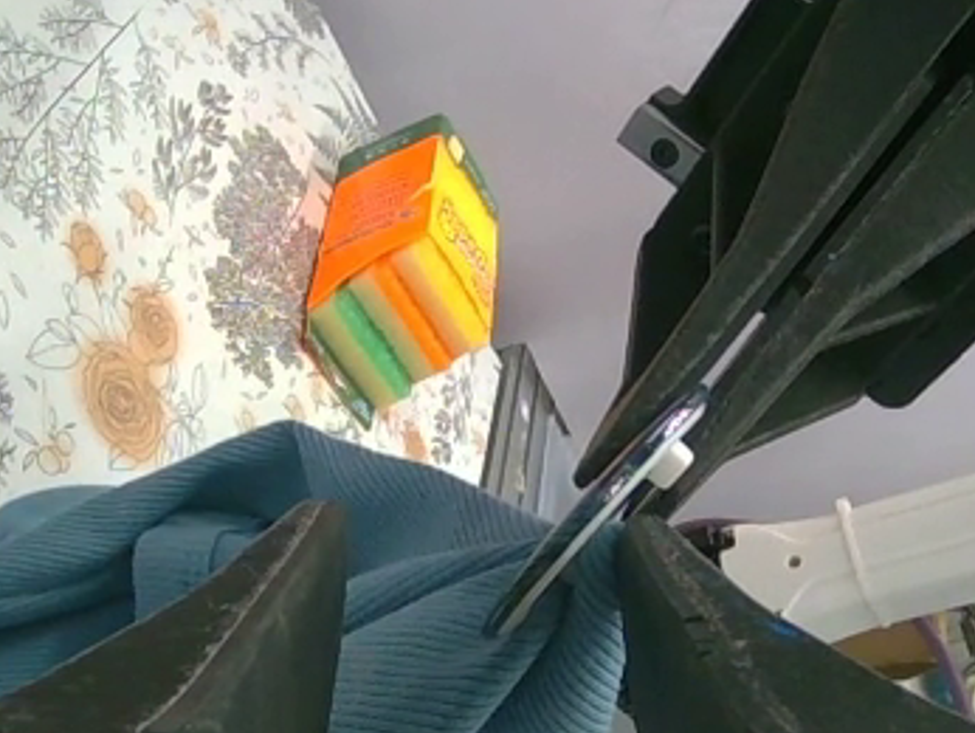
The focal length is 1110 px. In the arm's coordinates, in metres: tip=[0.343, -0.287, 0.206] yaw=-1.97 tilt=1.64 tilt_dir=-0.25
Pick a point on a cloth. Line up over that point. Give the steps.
Cloth: pixel (463, 731)
Going straight down, the gripper lands: left of the image
Offset right in the image ≈ 0.021 m
Offset up in the image ≈ -0.016 m
Image right, in the arm's axes = (cos(yaw), sin(yaw)) = (cos(-1.97), sin(-1.97)) = (-0.389, -0.921)
Image up, in the arm's axes = (-sin(yaw), cos(yaw)) = (0.921, -0.389)
Move = offset right × image right + offset up × image up = 0.021 × (-0.389, -0.921) + (-0.016) × (0.921, -0.389) = (-0.023, -0.013) m
Goal = tip + move = (0.343, -0.287) + (-0.023, -0.013) = (0.320, -0.300) m
Distance to move = √((-0.023)² + (-0.013)²) = 0.026 m
Lined up to begin with (within 0.02 m)? 0.026 ≥ 0.02, so no
